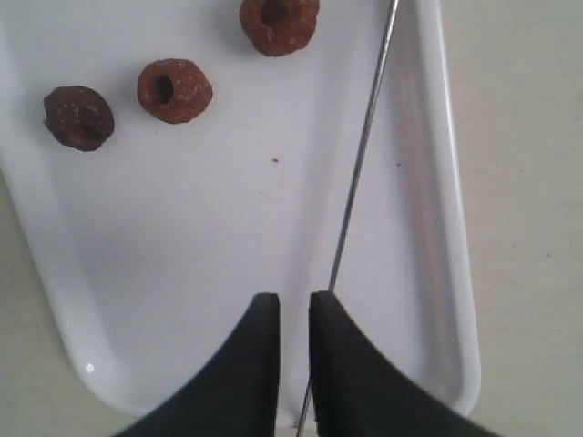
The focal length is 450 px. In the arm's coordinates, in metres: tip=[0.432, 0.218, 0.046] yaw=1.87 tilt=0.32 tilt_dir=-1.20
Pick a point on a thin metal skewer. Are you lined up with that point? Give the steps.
Thin metal skewer: pixel (389, 26)
Going straight down, the gripper lands at: (341, 232)
Error right in the picture ≈ 0.011 m
Error up in the picture ≈ 0.075 m
Picture right, in the arm's axes = (cos(yaw), sin(yaw)) = (cos(1.87), sin(1.87)) = (-0.295, 0.956)
Picture up, in the arm's axes = (-sin(yaw), cos(yaw)) = (-0.956, -0.295)
Move = error right × picture right + error up × picture up = 0.011 × (-0.295, 0.956) + 0.075 × (-0.956, -0.295) = (-0.075, -0.012) m
Goal = tip + move = (0.432, 0.218) + (-0.075, -0.012) = (0.357, 0.206) m
Distance to move = √((-0.075)² + (-0.012)²) = 0.076 m
Lined up (within 0.02 m)? 0.076 ≥ 0.02, so no
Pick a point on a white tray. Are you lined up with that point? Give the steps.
White tray: pixel (157, 231)
Going straight down, the gripper lands at: (341, 232)
Error right in the picture ≈ -0.083 m
Error up in the picture ≈ -0.013 m
Picture right, in the arm's axes = (cos(yaw), sin(yaw)) = (cos(1.87), sin(1.87)) = (-0.295, 0.956)
Picture up, in the arm's axes = (-sin(yaw), cos(yaw)) = (-0.956, -0.295)
Move = error right × picture right + error up × picture up = -0.083 × (-0.295, 0.956) + (-0.013) × (-0.956, -0.295) = (0.037, -0.076) m
Goal = tip + move = (0.432, 0.218) + (0.037, -0.076) = (0.469, 0.142) m
Distance to move = √(0.037² + (-0.076)²) = 0.085 m
Lined up (within 0.02 m)? 0.085 ≥ 0.02, so no
